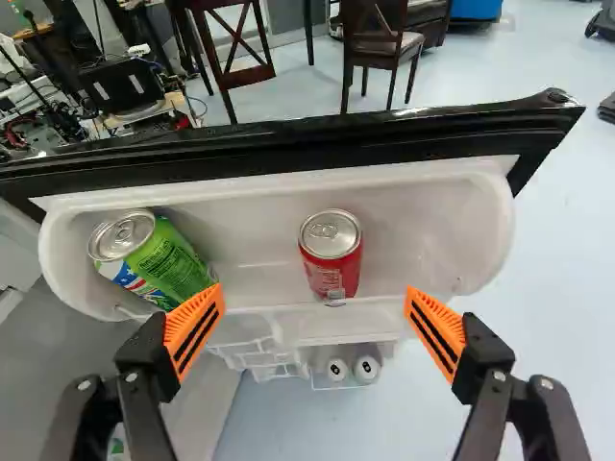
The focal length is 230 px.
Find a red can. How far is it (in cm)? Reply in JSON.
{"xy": [331, 259], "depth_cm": 18.2}
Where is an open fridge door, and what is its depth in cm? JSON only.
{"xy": [317, 143], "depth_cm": 16.3}
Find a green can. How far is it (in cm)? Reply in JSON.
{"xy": [170, 265], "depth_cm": 19.9}
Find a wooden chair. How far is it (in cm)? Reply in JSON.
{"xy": [382, 41], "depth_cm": 135.4}
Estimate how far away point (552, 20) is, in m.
3.005
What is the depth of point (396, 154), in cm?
17.0
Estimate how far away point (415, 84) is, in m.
2.026
